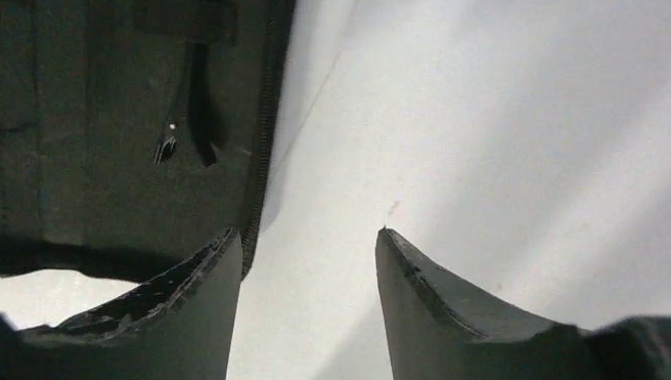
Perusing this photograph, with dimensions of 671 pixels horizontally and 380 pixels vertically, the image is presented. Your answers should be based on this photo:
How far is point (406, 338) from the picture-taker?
105mm

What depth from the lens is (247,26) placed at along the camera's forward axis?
7.40 inches

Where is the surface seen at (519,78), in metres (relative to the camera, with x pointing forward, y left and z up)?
(0.226, -0.092, 0.056)

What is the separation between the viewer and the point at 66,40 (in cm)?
17.1

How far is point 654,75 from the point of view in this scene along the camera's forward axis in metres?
0.238

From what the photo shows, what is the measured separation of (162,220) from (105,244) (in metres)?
0.031

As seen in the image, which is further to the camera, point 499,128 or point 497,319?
point 499,128

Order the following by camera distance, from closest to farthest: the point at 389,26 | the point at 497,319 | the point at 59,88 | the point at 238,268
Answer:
the point at 497,319
the point at 238,268
the point at 59,88
the point at 389,26

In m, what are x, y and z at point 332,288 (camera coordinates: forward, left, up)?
(0.256, 0.002, -0.057)

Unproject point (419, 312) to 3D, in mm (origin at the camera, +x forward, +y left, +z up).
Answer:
(93, -17, -26)

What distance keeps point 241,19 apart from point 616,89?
0.642ft

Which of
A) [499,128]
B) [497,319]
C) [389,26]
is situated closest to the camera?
[497,319]

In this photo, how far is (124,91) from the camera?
18.4cm

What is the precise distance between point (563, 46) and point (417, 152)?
88mm

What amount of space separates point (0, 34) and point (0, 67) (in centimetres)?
1.3

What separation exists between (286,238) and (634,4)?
0.210 m

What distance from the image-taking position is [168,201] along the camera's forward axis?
210mm

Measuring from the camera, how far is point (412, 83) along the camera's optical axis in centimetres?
21.8

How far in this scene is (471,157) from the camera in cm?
23.9

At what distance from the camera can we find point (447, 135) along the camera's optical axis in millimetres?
231

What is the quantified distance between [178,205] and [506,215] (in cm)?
18.0

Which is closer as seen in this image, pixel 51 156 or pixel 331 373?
pixel 51 156

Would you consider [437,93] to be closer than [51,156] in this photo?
No
